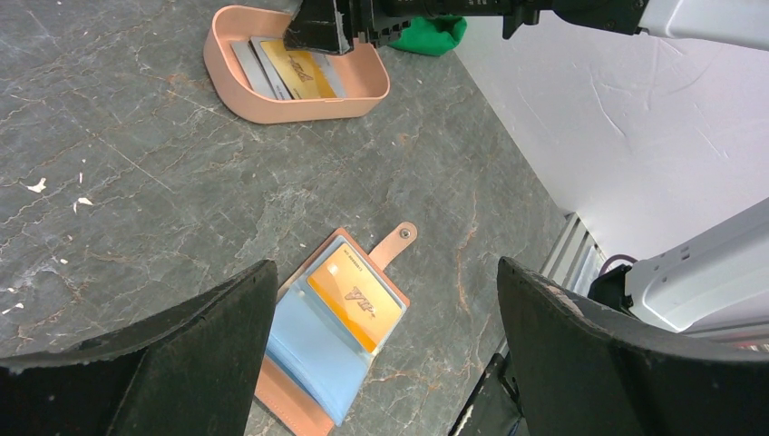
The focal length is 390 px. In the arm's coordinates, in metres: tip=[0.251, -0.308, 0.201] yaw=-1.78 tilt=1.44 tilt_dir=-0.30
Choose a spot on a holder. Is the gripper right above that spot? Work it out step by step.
Holder: at (300, 400)
Where the gripper would land: (235, 353)
Gap right in the image ≈ 0.048 m
Gap up in the image ≈ -0.029 m
Image right, in the arm's axes = (cos(yaw), sin(yaw)) = (cos(-1.78), sin(-1.78)) = (-0.208, -0.978)
Image up, in the arm's axes = (-sin(yaw), cos(yaw)) = (0.978, -0.208)
Move = gap right · image right + gap up · image up = 0.048 · (-0.208, -0.978) + (-0.029) · (0.978, -0.208) = (-0.038, -0.041) m
Goal = tip + move = (0.251, -0.308) + (-0.038, -0.041) = (0.213, -0.349) m
Distance to move = √((-0.038)² + (-0.041)²) = 0.056 m
Lined up (within 0.02 m)? 0.056 ≥ 0.02, so no
